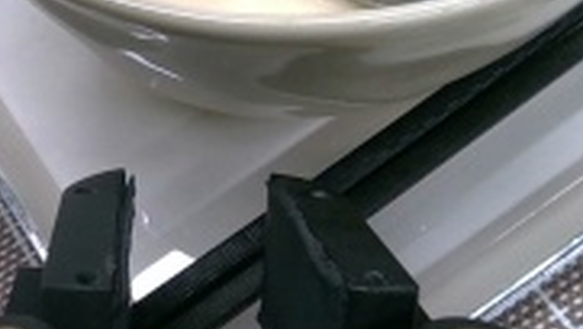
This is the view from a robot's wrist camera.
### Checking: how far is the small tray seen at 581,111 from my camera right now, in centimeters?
~15.2 cm.

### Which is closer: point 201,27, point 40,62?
Point 201,27.

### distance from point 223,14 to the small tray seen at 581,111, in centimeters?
~9.7 cm.

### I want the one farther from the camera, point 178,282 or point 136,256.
Point 136,256.

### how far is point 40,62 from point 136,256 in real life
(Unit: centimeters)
~5.1 cm.

